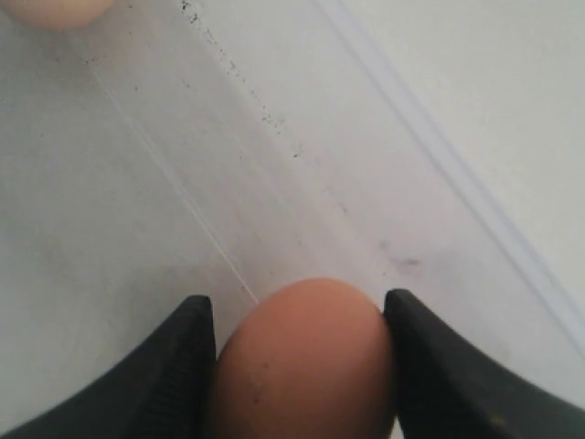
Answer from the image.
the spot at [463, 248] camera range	15.5 cm
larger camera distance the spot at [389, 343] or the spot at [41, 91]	the spot at [41, 91]
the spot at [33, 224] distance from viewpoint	12.9 cm
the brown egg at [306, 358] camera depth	8.4 cm
